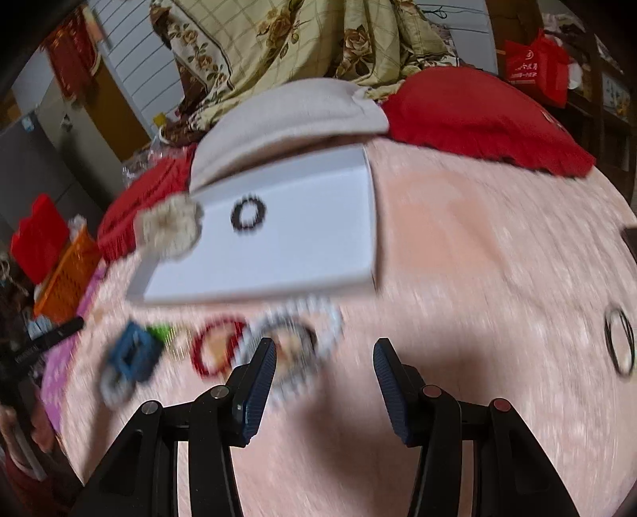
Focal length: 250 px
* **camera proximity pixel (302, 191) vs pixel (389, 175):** pixel (389, 175)
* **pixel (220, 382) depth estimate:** 18.7 centimetres
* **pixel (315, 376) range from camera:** 16.9 centimetres
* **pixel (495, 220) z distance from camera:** 19.1 centimetres
